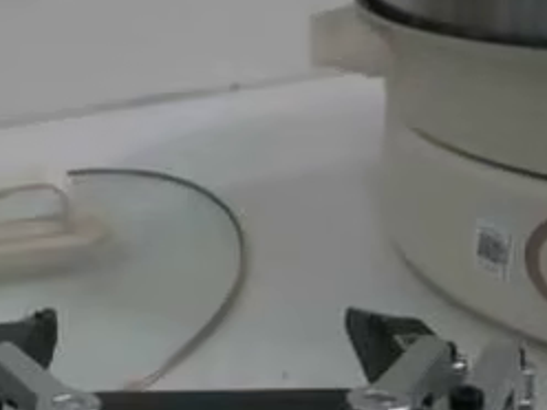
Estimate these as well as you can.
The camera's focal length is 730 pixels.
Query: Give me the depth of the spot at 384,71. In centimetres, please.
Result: Approx. 35.9 cm
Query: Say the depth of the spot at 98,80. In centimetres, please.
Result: Approx. 69.1 cm
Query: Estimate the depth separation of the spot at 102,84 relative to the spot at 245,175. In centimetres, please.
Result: Approx. 14.3 cm
